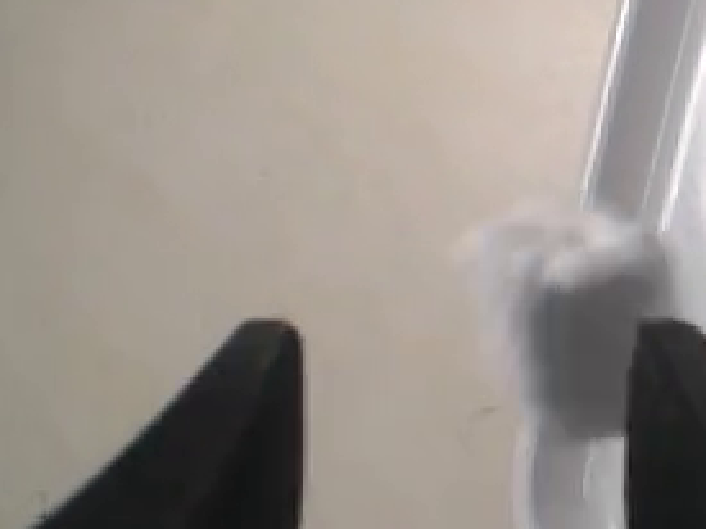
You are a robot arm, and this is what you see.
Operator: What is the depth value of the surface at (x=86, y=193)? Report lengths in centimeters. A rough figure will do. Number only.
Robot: 53
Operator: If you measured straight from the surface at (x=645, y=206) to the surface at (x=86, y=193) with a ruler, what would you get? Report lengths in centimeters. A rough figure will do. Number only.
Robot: 32
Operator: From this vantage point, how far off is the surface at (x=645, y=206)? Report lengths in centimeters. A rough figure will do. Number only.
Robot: 26
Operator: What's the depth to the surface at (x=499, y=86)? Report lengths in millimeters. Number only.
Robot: 313
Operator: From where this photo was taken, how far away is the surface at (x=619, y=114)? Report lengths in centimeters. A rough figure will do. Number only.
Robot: 27
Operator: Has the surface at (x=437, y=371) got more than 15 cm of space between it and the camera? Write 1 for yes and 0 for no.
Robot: 1
